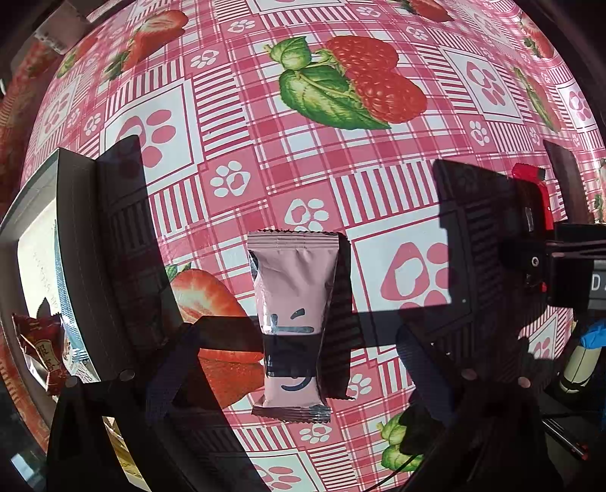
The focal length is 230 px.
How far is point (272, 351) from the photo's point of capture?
93mm

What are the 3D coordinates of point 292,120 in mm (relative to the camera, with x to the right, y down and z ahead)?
(-3, -68, 102)

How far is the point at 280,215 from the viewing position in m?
0.105

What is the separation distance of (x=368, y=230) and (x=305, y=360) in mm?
65

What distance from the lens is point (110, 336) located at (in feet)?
0.306

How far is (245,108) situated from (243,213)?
5.8 centimetres

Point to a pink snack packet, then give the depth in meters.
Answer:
[293,318], 0.093 meters

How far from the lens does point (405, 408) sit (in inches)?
4.37

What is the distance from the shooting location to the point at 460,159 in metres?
0.102

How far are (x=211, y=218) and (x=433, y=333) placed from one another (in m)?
0.131

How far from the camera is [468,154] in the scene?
10.2cm

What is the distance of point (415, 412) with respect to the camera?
111mm

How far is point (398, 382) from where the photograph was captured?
0.110m

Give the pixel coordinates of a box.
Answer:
(72, 242)

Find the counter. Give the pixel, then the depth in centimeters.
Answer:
[341,159], 10.3 centimeters

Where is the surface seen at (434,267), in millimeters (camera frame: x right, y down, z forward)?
(71, 5, 106)

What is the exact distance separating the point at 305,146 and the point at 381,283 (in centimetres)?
7.5
